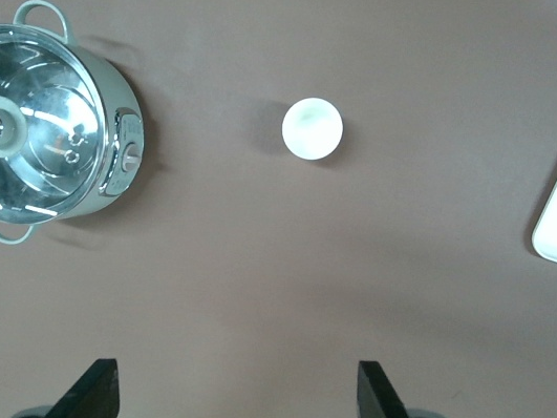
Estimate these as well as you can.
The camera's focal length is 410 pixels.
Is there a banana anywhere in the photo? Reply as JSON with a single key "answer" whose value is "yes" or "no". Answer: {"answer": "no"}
distance from camera to the lidded pot near (25,120)? Answer: The lidded pot near (25,120) sits 0.471 m from the camera.
How far away from the viewer does point (416,199) sit? Answer: The z-distance from the camera to point (416,199) is 0.617 m.
How far back from the lens is point (108,402)? Answer: As far as I can tell, point (108,402) is 0.139 m from the camera.
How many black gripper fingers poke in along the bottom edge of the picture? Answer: Two gripper fingers
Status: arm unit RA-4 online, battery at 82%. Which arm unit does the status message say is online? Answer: Unit RA-4
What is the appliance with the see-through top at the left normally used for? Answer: Cooking food
